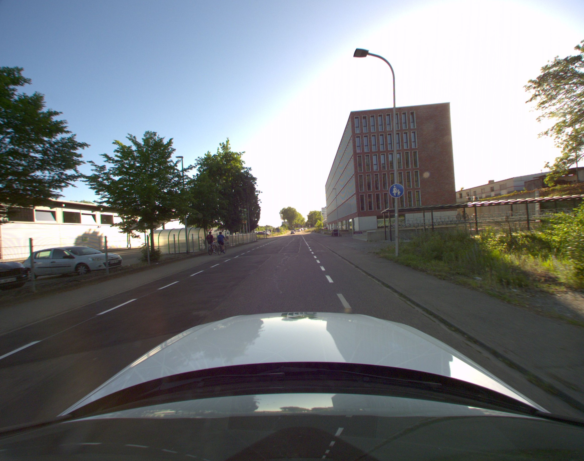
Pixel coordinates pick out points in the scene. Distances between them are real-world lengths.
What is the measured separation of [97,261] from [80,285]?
3.23m

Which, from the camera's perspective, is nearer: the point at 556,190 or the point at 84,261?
the point at 84,261

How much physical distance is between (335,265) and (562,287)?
6.22 meters

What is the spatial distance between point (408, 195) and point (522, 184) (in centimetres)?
2776

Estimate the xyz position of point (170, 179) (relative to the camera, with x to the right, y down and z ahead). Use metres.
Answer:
(-7.71, -3.02, 13.45)

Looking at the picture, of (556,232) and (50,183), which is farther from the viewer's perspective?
(556,232)

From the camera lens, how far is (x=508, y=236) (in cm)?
1515

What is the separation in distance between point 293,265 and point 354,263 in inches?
106

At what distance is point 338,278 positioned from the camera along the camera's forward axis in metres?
6.67

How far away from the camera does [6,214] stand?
643 centimetres

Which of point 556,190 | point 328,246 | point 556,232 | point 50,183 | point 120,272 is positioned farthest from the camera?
point 556,190

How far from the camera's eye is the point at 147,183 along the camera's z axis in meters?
10.7

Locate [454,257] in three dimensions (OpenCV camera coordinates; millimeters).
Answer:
(5777, 1026, 7956)

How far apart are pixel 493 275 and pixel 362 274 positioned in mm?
3494

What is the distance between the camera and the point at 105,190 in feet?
36.4

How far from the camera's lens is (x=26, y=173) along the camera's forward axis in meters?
6.73

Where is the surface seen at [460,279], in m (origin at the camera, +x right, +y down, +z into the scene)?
(4.45, 1.34, 5.92)

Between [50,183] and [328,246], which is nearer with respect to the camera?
[50,183]

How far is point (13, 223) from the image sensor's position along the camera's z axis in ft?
23.4

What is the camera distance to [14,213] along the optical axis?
6.58 m

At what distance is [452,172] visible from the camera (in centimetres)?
3697

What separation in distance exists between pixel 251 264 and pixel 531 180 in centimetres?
5632

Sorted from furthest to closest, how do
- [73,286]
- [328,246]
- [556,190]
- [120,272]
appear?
[556,190], [328,246], [120,272], [73,286]
